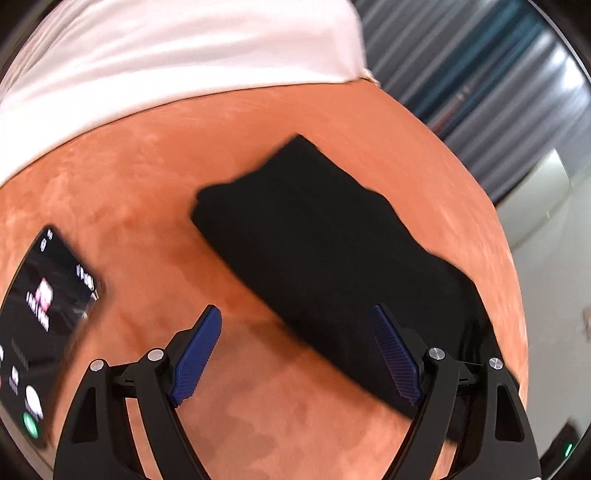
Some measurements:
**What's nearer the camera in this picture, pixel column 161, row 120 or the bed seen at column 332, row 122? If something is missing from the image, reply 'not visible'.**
Pixel column 161, row 120.

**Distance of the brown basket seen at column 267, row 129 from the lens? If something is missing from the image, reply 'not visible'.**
not visible

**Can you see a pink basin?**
No.

